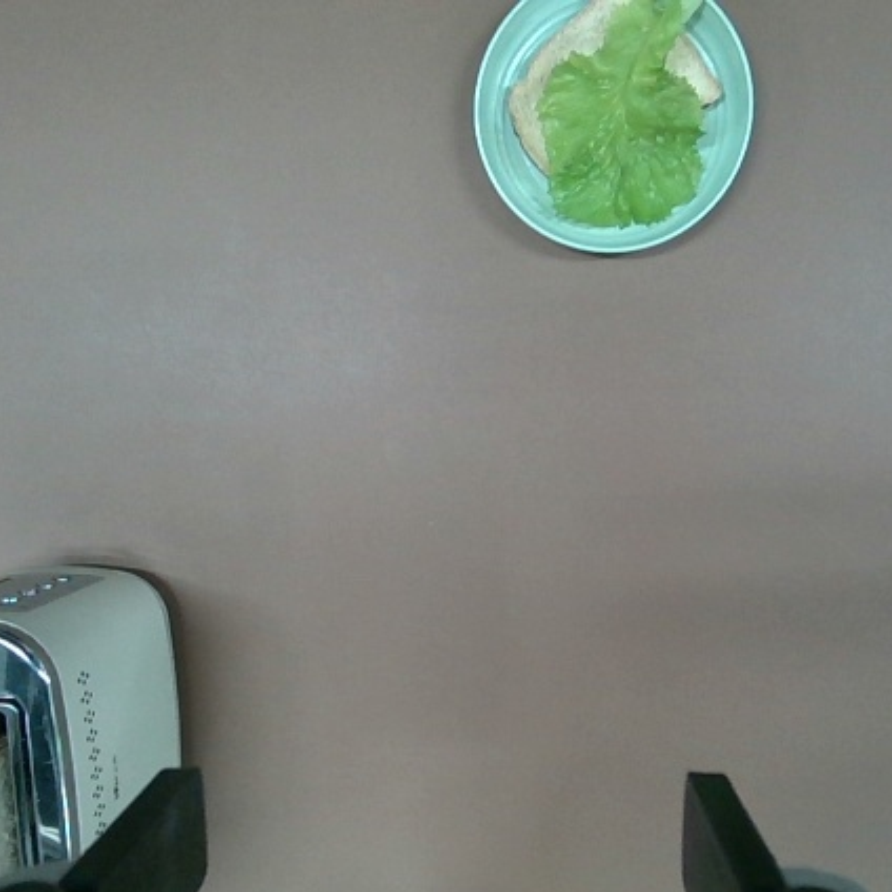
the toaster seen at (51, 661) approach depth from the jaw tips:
0.325 m
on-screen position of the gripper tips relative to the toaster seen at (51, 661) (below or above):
below
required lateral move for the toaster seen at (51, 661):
left
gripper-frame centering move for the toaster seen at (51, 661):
left: 0.260 m, down: 0.056 m
